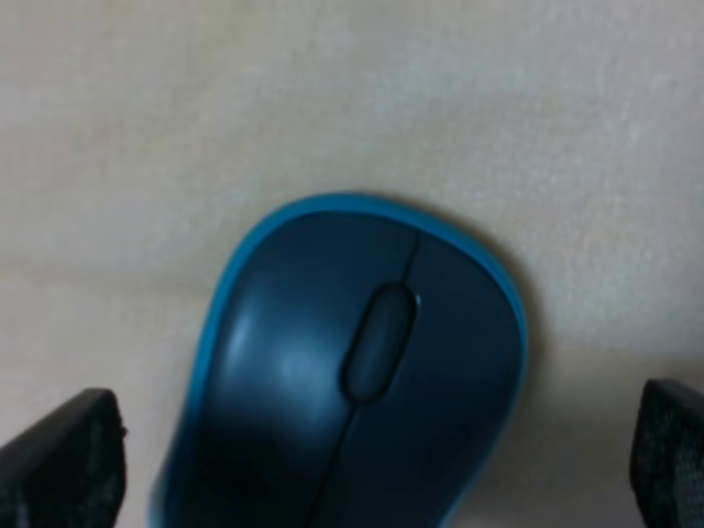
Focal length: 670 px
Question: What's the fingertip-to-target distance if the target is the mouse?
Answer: ~0.012 metres

